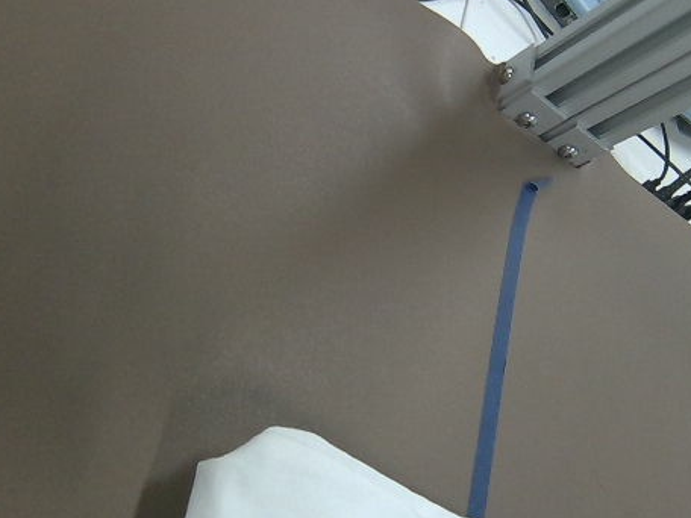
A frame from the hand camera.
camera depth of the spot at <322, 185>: 294mm
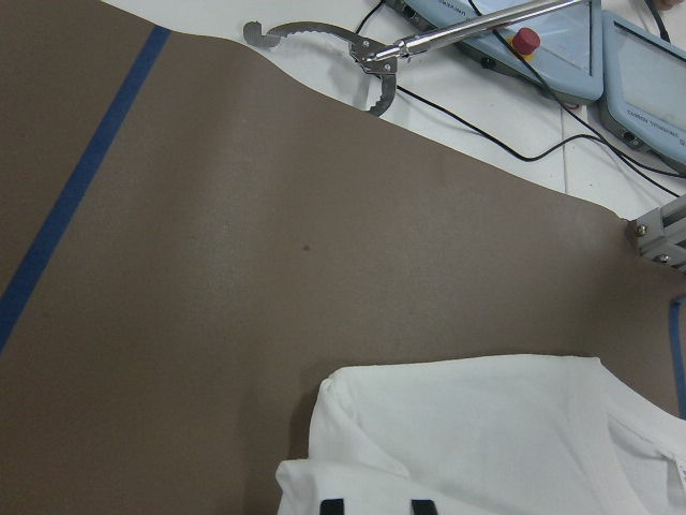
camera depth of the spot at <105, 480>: 201mm
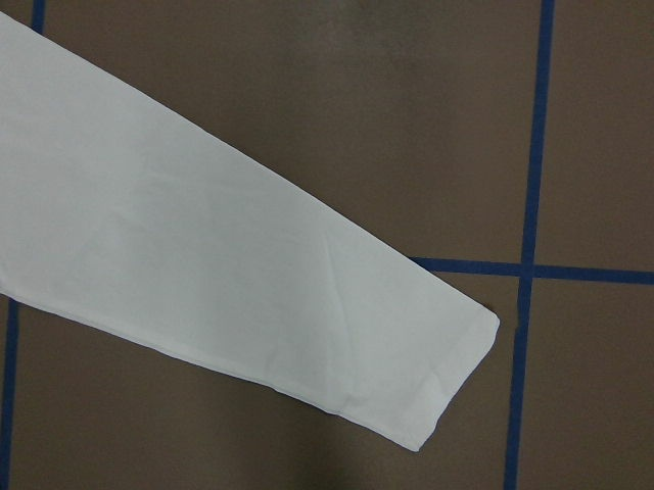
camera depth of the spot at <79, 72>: 368mm
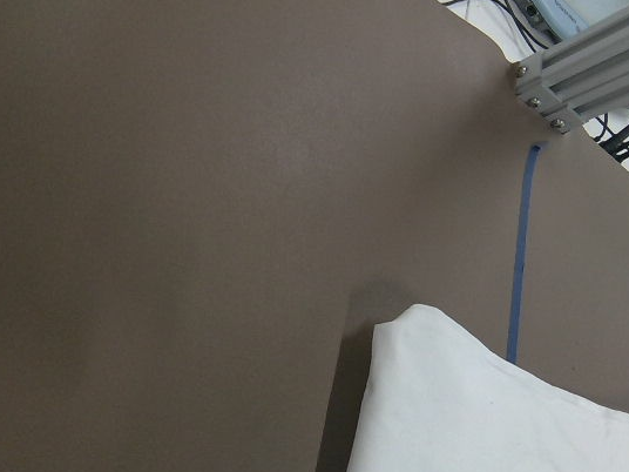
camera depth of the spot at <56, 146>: 227mm
